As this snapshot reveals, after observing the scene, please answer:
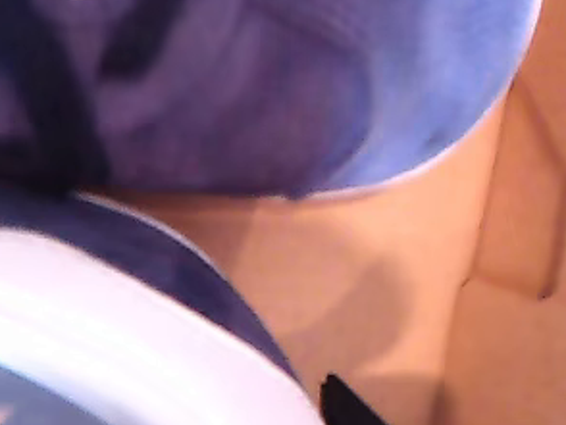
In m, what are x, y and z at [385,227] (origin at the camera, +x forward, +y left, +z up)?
(0.194, -0.023, -0.003)

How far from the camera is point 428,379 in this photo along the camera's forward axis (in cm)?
20.6

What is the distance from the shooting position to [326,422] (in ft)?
0.362

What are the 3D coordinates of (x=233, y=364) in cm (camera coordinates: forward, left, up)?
(9.1, 0.5, -1.6)

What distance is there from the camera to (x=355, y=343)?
0.642 feet

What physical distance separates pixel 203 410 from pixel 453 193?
0.126 m

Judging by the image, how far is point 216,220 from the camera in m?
0.177

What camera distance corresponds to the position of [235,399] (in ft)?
0.287

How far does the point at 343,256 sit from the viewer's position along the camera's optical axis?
0.627 ft

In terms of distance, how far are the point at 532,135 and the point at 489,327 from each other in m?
0.044

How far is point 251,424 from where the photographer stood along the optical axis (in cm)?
8.7

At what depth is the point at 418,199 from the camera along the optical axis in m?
0.196

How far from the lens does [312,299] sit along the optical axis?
0.189 m

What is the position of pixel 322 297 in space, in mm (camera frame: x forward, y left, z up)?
(190, -9, -18)
